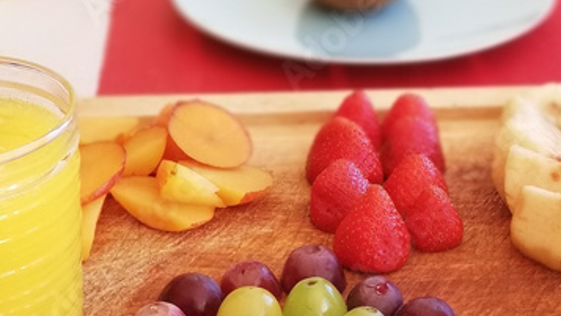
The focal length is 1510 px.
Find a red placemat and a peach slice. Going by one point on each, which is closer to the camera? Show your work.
Red placemat: pixel (539, 55), depth ≈ 77.3 cm
Peach slice: pixel (157, 205), depth ≈ 63.1 cm
Comparison: 63.1 < 77.3
Answer: peach slice
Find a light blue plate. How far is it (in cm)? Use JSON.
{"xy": [401, 32], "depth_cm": 77.8}
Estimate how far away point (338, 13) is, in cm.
78.7
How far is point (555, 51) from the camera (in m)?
0.777
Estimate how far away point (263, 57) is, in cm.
76.9
